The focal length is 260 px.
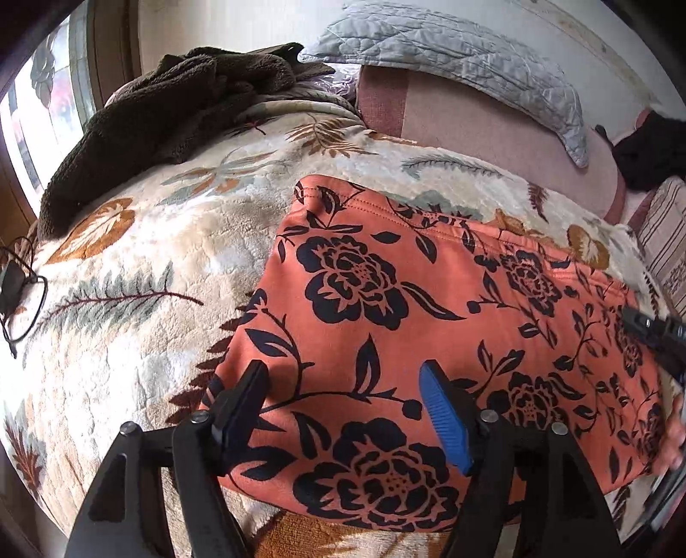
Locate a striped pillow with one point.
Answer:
[669,241]

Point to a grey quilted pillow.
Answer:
[463, 60]

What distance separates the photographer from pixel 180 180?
270 millimetres

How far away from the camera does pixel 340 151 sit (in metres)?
0.343

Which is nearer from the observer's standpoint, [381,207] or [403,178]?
[381,207]

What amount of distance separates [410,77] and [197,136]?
0.406 m

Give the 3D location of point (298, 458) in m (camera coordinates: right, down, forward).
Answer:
(-0.020, 0.073, 0.101)

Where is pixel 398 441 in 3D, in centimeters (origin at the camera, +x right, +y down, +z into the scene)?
(2.8, 7.1, 11.3)

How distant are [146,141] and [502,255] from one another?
0.492 meters

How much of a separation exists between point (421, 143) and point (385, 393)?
0.473 meters

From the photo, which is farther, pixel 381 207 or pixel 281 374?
pixel 381 207

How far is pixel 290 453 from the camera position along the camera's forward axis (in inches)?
4.02

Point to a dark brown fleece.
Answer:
(172, 107)

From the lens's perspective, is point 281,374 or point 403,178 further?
point 403,178

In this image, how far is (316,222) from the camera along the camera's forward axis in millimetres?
195

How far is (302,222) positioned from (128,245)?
0.616 ft

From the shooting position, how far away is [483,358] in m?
0.148

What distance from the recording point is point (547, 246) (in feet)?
0.764

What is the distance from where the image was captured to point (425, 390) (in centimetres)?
11.0

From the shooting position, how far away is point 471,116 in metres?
0.390

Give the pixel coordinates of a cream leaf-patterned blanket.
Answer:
(142,301)
